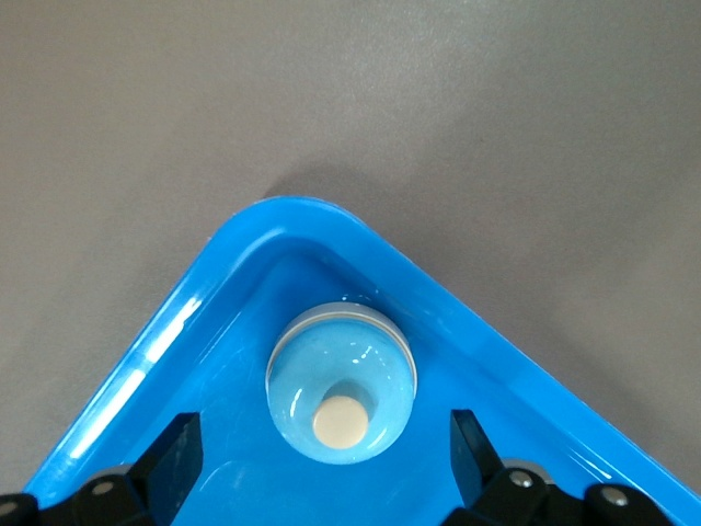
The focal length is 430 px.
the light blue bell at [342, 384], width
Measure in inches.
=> 2.3 inches
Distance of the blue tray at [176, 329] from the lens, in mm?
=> 151 millimetres
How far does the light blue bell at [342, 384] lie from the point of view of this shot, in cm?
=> 15.4 centimetres
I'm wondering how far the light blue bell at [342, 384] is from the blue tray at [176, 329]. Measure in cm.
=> 6.2 centimetres
